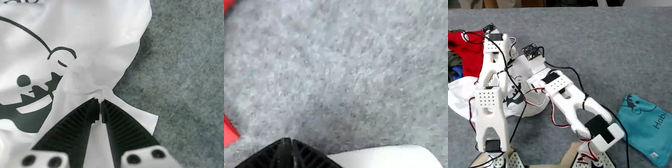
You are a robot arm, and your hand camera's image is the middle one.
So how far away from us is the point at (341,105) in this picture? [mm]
~146 mm
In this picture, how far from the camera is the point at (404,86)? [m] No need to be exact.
~0.15 m
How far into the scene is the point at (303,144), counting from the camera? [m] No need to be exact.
~0.12 m
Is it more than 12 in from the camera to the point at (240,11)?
nope
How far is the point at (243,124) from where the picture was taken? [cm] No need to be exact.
~14 cm
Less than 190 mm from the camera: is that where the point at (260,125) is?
yep
